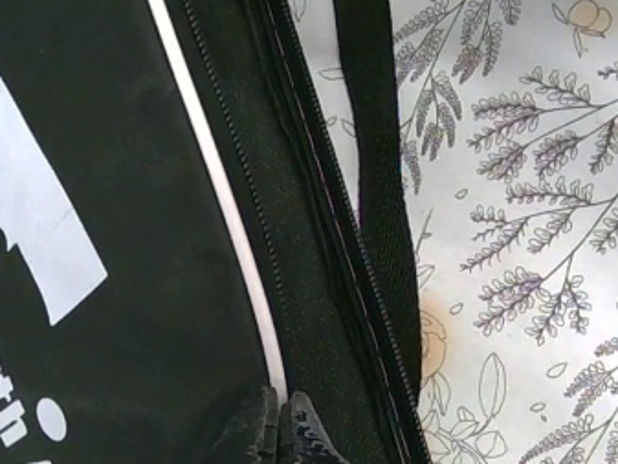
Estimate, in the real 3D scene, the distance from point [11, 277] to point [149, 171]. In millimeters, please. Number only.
64
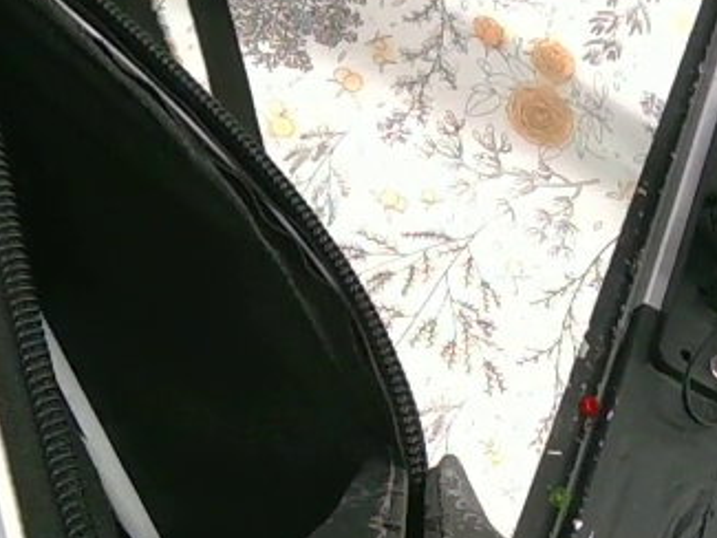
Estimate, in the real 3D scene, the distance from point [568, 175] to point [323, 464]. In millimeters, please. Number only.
335
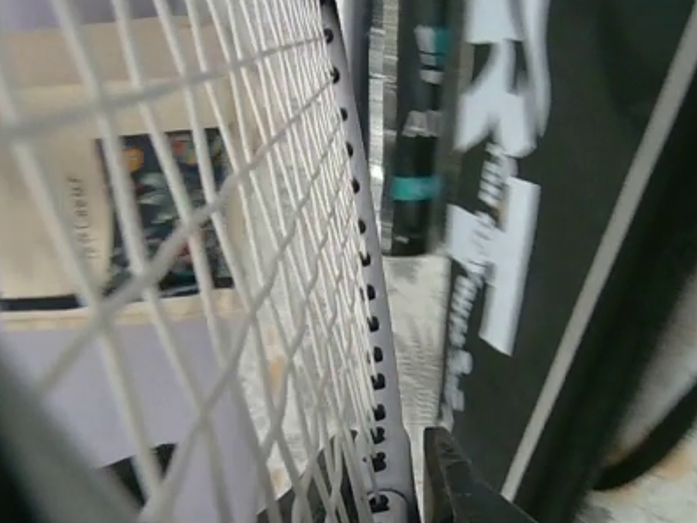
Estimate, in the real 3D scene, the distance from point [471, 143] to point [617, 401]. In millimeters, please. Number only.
166
